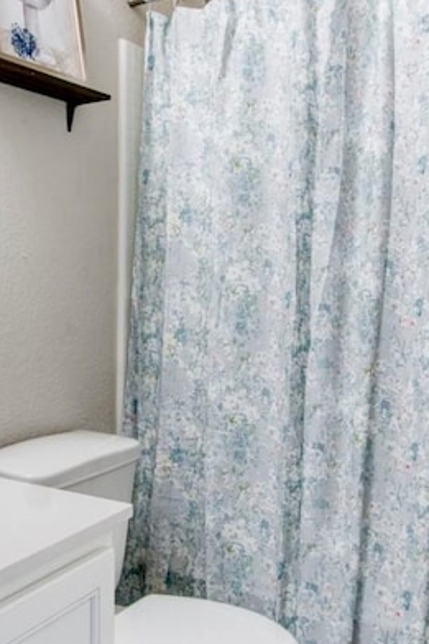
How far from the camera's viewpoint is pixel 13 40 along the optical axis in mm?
1634

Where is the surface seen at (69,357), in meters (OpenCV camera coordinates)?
(-0.38, 0.09, 2.00)

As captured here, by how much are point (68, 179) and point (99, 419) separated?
67cm

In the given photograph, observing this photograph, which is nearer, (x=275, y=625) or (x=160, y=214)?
(x=275, y=625)

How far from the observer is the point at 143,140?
2.15 meters

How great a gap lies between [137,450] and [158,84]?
1.01m

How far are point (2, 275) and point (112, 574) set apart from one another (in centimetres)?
81

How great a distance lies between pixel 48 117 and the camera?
1.85 metres

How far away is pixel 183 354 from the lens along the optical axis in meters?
2.09

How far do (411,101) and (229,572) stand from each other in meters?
1.24

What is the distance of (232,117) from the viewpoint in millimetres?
1983

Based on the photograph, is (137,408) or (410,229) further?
(137,408)

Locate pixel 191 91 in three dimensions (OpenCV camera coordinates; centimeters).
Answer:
(-7, -64, 206)

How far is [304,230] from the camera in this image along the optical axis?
191 cm

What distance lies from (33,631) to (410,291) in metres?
1.17

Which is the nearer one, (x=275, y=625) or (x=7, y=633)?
(x=7, y=633)

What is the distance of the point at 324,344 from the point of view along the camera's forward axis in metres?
1.87

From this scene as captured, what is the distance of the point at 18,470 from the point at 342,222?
94 cm

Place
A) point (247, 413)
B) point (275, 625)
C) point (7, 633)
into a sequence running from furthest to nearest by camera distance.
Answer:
point (247, 413), point (275, 625), point (7, 633)

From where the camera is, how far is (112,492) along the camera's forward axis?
183 cm

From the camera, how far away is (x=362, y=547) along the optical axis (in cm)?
189

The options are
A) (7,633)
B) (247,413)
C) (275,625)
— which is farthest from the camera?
(247,413)

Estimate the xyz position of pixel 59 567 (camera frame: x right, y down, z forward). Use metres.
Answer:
(-0.22, 0.34, 1.08)
